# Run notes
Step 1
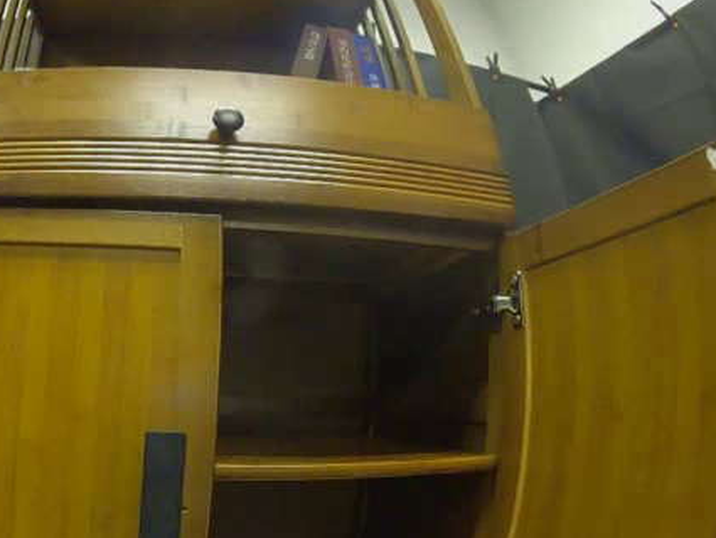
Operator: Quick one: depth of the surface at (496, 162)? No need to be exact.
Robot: 53 cm.
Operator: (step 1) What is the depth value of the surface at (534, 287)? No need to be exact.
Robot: 46 cm.
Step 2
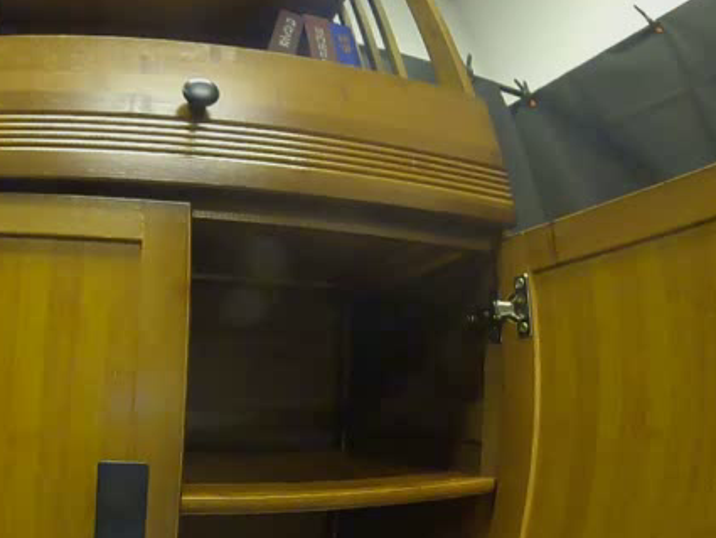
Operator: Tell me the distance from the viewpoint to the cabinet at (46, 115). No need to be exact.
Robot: 32 cm.
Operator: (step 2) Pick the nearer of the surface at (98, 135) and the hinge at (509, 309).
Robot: The surface at (98, 135).
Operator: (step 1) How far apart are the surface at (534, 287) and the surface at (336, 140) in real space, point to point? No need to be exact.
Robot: 22 cm.
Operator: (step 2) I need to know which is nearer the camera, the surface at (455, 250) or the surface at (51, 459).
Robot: The surface at (51, 459).
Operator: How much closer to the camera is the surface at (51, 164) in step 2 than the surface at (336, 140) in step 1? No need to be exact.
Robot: 17 cm.
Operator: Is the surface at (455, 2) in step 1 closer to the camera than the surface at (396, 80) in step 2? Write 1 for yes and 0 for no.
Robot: 0
